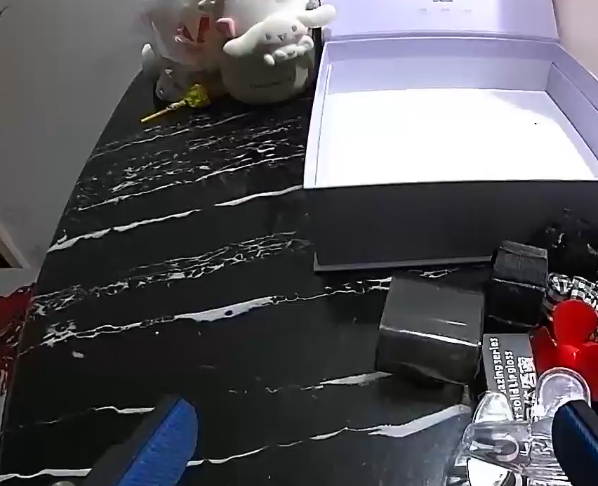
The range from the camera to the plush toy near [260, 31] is 331 mm.
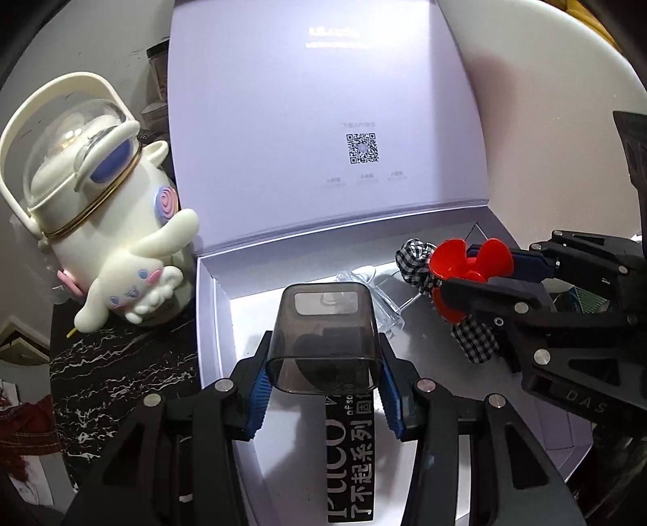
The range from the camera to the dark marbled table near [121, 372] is 146 mm.
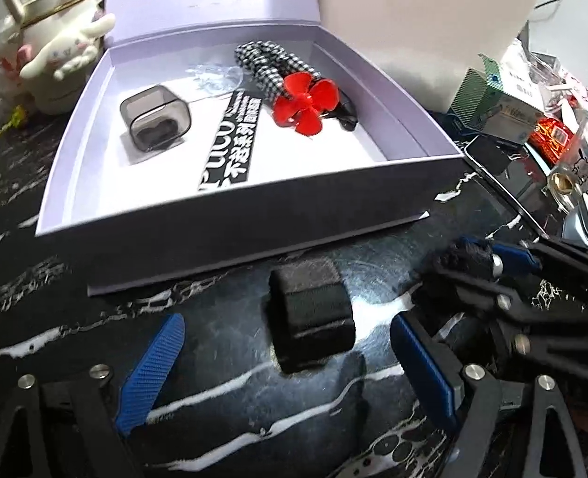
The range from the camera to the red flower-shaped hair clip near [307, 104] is 202 mm.
